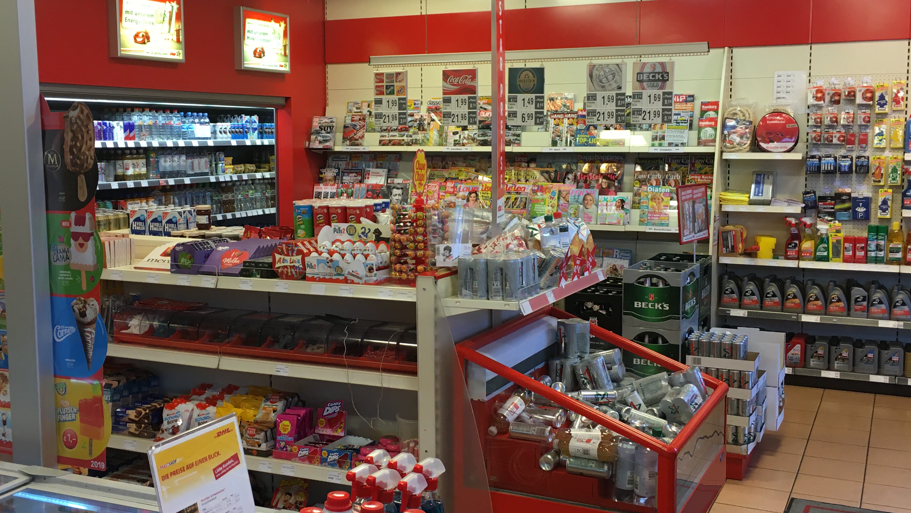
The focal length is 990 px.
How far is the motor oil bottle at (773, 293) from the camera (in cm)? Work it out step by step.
Edge pixels: (773, 275), (771, 311)
Actual span ~ 24.8 cm
Span in pixels = sqrt((773 - 771)**2 + (311 - 275)**2) = 36 px
Depth = focal length * actual span / span in pixels = 990 * 24.8 / 36 = 682.0 cm
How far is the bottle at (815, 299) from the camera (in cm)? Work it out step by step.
Edge pixels: (814, 280), (812, 314)
Actual span ~ 22.7 cm
Span in pixels = sqrt((814 - 812)**2 + (314 - 280)**2) = 34 px
Depth = focal length * actual span / span in pixels = 990 * 22.7 / 34 = 661.0 cm
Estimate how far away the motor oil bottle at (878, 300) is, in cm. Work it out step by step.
Edge pixels: (879, 282), (877, 319)
Actual span ~ 24.1 cm
Span in pixels = sqrt((879 - 877)**2 + (319 - 282)**2) = 37 px
Depth = focal length * actual span / span in pixels = 990 * 24.1 / 37 = 644.8 cm
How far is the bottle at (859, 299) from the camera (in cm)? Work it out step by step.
Edge pixels: (856, 280), (856, 317)
Actual span ~ 24.6 cm
Span in pixels = 317 - 280 = 37 px
Depth = focal length * actual span / span in pixels = 990 * 24.6 / 37 = 658.2 cm
